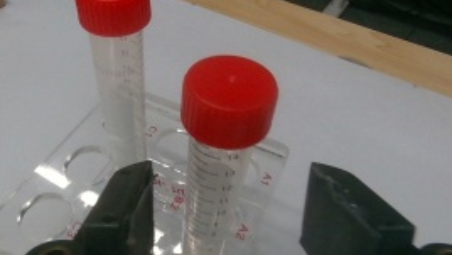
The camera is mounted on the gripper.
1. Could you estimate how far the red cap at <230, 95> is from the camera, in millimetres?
76 mm
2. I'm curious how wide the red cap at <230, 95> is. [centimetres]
2.0 cm
